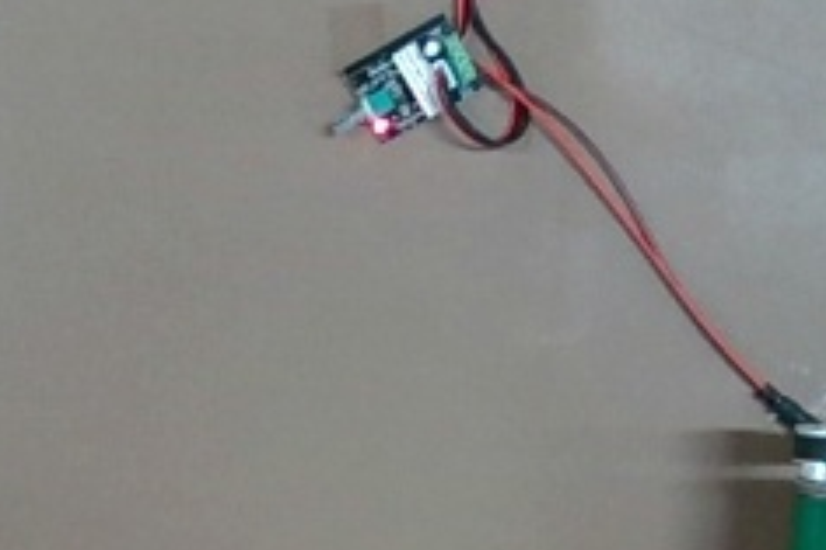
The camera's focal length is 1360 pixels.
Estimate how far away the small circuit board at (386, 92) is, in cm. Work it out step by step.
Actual span ~ 6.2 cm
Endpoints: (336, 120), (466, 50)
Span in the image = sqrt((466 - 336)**2 + (120 - 50)**2) = 148 px
Depth = focal length * actual span / span in the image = 1360 * 6.2 / 148 = 57.0 cm
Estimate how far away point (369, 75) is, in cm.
57.2
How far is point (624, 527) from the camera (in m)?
0.61
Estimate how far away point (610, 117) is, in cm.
58.5
